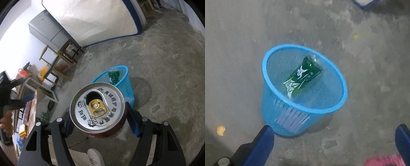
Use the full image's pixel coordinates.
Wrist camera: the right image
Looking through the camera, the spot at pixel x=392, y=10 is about 1.283 meters away.
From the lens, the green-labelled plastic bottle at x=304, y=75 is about 0.506 meters away.
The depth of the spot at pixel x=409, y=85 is 1.028 meters.
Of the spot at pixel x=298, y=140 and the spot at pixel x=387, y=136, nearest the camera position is the spot at pixel x=298, y=140.
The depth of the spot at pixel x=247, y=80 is 0.634 meters.
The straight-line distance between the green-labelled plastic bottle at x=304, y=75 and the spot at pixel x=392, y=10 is 1.239 meters.
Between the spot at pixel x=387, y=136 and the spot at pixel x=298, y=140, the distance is 0.497 meters.
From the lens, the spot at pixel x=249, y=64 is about 0.657 meters away.
